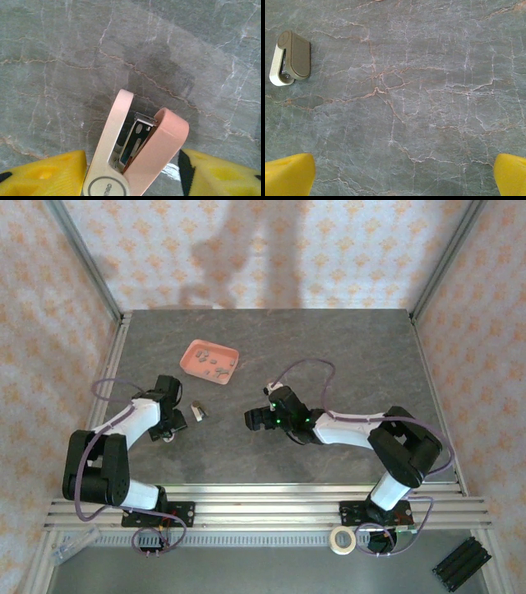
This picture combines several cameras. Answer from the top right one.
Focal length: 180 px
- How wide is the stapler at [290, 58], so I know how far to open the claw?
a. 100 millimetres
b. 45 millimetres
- b
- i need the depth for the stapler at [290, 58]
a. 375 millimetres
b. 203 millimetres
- b
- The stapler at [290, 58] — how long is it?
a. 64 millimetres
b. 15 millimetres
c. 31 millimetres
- a
